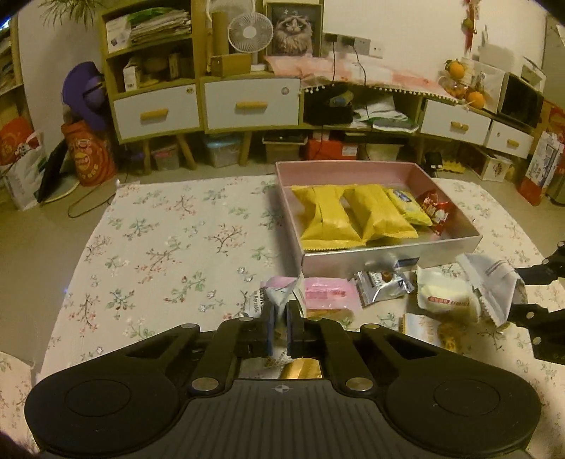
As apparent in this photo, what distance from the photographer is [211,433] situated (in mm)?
43

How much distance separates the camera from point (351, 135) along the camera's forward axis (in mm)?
1057

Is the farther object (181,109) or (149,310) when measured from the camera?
(181,109)

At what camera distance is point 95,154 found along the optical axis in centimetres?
97.1

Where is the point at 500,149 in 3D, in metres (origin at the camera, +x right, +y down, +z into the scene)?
(1.257, -0.542, 1.065)

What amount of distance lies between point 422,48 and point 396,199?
1285 mm

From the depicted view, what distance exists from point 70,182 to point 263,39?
122.9cm

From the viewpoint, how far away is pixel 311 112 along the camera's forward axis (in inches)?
38.12

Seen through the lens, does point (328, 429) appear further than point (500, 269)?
No

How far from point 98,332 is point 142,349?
0.229 metres

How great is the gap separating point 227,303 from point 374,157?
112.3 cm

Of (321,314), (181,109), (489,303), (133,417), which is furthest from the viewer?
(181,109)

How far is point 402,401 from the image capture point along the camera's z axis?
50mm

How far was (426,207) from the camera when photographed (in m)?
0.351

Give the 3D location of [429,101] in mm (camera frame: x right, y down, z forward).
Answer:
(647, -629, 915)

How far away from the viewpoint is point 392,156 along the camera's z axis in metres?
1.182

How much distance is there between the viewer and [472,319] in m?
0.240
